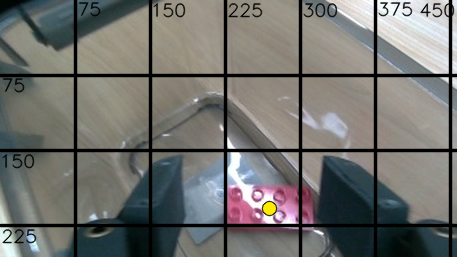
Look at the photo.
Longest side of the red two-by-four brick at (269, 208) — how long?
around 6.2 centimeters
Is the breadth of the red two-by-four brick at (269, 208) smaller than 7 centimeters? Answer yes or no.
yes
